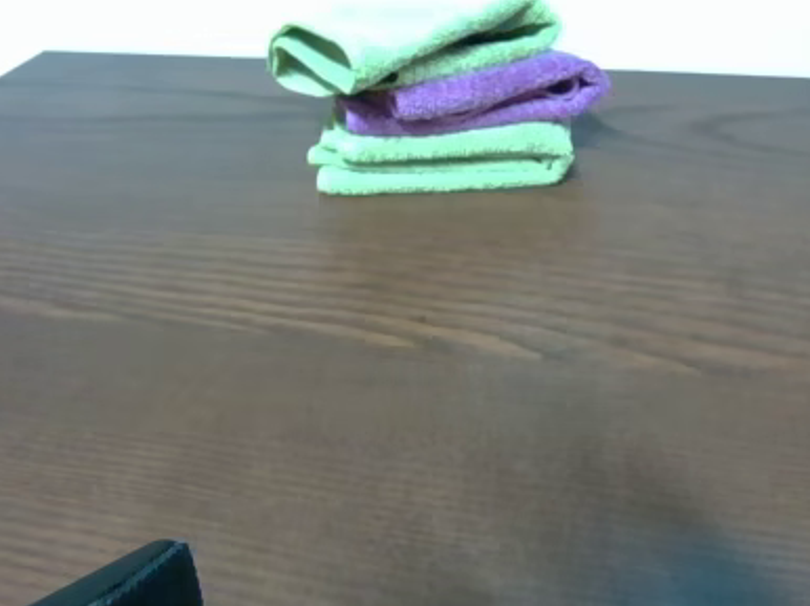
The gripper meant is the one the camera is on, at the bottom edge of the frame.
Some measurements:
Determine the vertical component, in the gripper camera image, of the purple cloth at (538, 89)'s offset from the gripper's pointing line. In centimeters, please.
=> 2.7 cm up
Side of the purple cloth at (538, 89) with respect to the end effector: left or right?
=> Right
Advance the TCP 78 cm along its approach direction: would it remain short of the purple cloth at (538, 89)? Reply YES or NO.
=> NO
